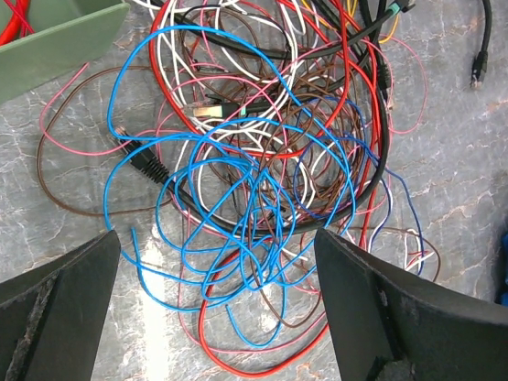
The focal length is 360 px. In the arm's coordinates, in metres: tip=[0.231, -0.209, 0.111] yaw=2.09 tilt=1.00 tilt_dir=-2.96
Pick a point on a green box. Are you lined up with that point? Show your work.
Green box: at (83, 2)
Going straight down, the gripper lands at: (148, 229)
Gap right in the image ≈ -0.045 m
Gap up in the image ≈ 0.133 m
Image right, in the arm's axes = (cos(yaw), sin(yaw)) = (cos(2.09), sin(2.09)) = (-0.496, 0.868)
Image up, in the arm's axes = (-sin(yaw), cos(yaw)) = (-0.868, -0.496)
Move = gap right * image right + gap up * image up = -0.045 * (-0.496, 0.868) + 0.133 * (-0.868, -0.496) = (-0.093, -0.105) m
Target = tip + move = (0.231, -0.209) + (-0.093, -0.105) = (0.138, -0.314) m
Length of the move = sqrt((-0.093)^2 + (-0.105)^2) = 0.140 m
Lined up (within 0.02 m)? 0.140 >= 0.02, so no
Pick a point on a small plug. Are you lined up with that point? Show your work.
Small plug: at (480, 61)
Going straight down, the gripper lands at: (148, 229)
Gap right in the image ≈ 0.377 m
Gap up in the image ≈ 0.177 m
Image right, in the arm's axes = (cos(yaw), sin(yaw)) = (cos(2.09), sin(2.09)) = (-0.496, 0.868)
Image up, in the arm's axes = (-sin(yaw), cos(yaw)) = (-0.868, -0.496)
Move = gap right * image right + gap up * image up = 0.377 * (-0.496, 0.868) + 0.177 * (-0.868, -0.496) = (-0.341, 0.239) m
Target = tip + move = (0.231, -0.209) + (-0.341, 0.239) = (-0.110, 0.030) m
Length of the move = sqrt((-0.341)^2 + 0.239^2) = 0.416 m
Lined up (within 0.02 m)? 0.416 >= 0.02, so no
